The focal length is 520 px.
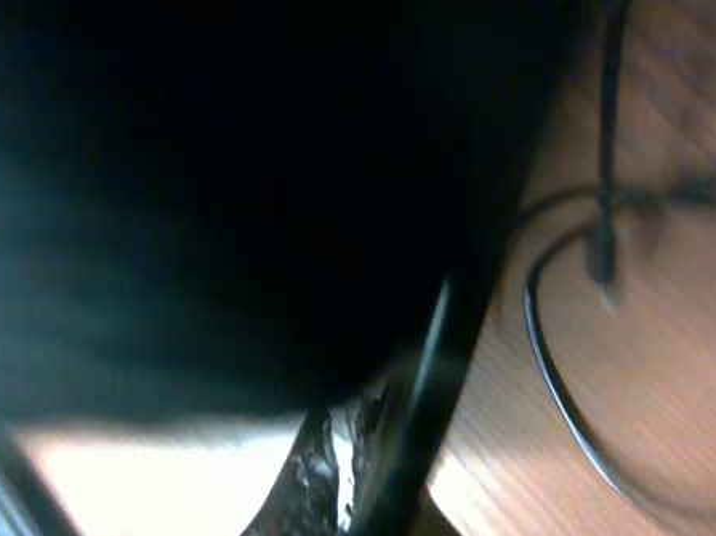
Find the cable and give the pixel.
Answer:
(535, 325)

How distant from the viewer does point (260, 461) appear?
292mm

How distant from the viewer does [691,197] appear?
0.716 ft

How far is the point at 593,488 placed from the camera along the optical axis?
0.771 feet

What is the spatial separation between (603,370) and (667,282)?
0.05 meters

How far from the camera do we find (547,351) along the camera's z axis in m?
0.24

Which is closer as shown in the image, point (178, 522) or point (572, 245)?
point (572, 245)

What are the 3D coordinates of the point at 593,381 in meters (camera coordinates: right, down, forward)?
(0.103, 0.050, 0.234)

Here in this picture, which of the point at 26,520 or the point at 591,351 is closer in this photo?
the point at 591,351

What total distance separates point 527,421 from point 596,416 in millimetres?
29

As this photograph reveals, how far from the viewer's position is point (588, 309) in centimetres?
23.3

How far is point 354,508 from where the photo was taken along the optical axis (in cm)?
6.4

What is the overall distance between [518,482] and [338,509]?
20.9cm

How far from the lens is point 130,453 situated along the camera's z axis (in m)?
0.33

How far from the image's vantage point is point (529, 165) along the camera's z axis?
240 millimetres

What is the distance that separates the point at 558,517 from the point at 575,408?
0.05 m

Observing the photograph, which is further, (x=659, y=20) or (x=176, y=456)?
(x=176, y=456)

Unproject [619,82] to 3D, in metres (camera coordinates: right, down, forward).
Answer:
(0.112, -0.080, 0.226)
